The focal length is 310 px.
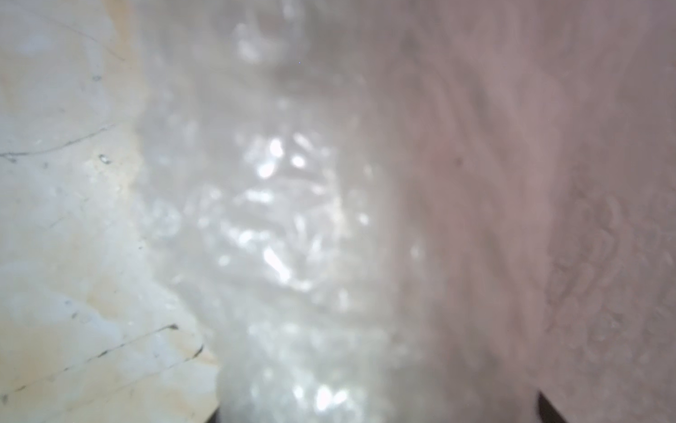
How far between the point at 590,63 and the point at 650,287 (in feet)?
0.266

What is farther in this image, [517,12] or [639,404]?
[639,404]

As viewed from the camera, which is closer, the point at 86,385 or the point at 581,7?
the point at 581,7

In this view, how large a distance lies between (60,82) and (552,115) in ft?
0.480

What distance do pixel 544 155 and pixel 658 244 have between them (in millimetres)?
58

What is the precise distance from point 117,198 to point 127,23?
4.6cm

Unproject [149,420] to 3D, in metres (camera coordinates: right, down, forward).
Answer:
(-0.059, 0.062, 0.110)

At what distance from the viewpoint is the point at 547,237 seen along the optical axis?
0.096 meters

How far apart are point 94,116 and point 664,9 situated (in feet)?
0.598

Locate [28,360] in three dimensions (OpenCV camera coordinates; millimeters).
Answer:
(-91, 41, 107)

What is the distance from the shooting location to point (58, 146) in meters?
0.096

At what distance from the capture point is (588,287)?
10.0 centimetres

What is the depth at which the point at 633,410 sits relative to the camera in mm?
109

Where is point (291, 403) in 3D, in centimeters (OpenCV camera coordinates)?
(-1.3, 5.6, 10.1)

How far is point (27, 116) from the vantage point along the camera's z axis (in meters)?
0.095

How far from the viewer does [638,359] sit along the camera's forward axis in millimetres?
106

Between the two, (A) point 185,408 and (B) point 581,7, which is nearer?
(B) point 581,7

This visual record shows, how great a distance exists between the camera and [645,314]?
103mm

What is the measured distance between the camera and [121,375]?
0.107 meters

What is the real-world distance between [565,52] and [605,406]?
0.409 feet

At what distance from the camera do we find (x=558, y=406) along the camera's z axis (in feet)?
0.354
